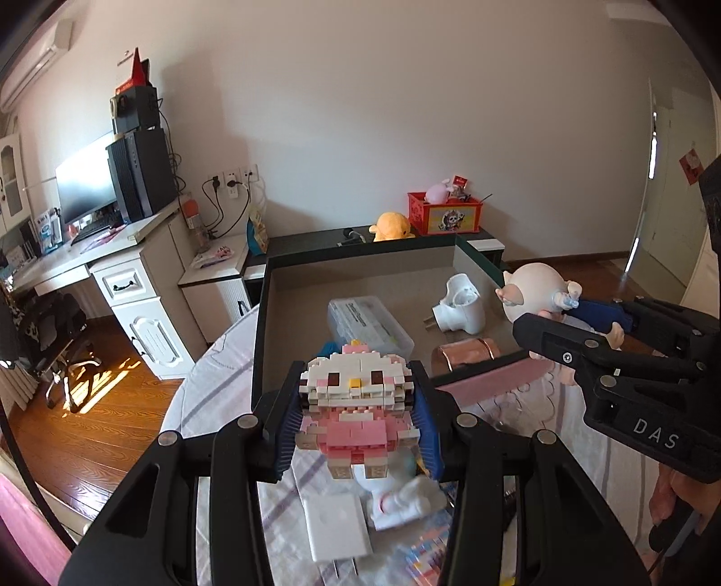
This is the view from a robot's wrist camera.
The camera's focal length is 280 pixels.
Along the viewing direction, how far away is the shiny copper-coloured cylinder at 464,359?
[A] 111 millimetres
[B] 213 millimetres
[B] 213 millimetres

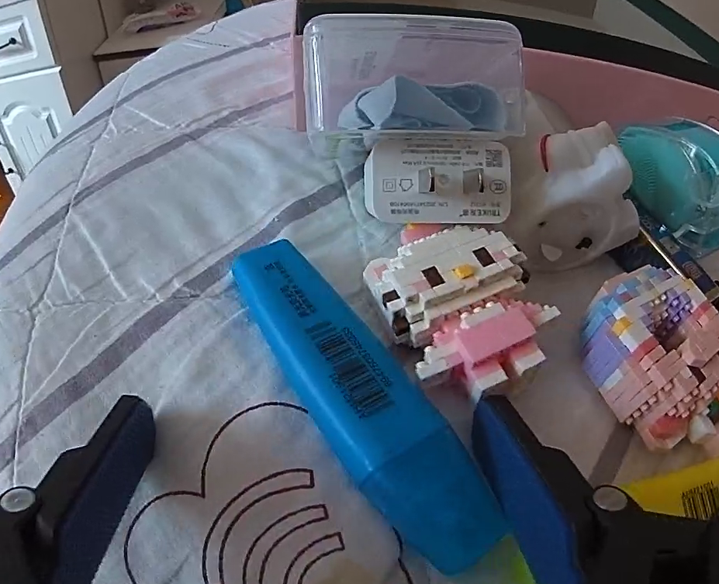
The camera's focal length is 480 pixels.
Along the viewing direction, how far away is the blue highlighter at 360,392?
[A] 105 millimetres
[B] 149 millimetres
[A] 105 millimetres

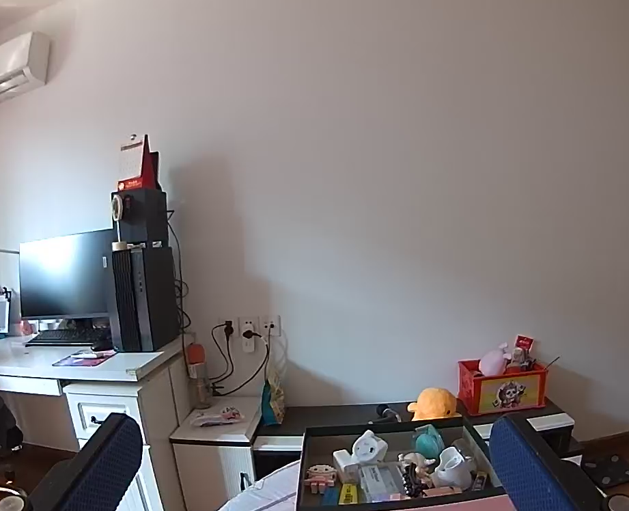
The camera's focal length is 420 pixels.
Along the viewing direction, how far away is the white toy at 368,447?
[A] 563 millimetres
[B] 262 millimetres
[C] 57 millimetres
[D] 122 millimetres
[A] 563 millimetres

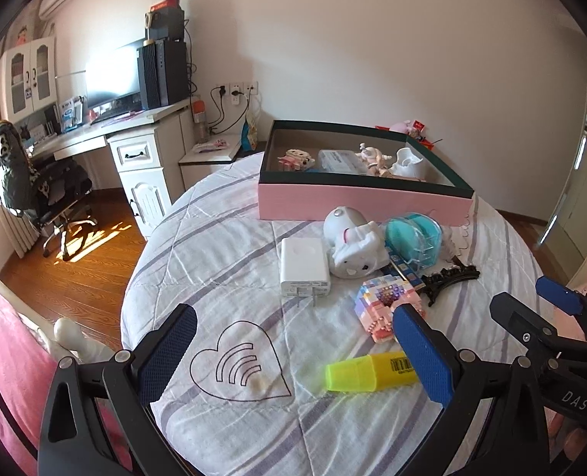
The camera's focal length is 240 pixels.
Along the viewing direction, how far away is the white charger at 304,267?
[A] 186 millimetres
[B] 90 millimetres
[A] 186 millimetres

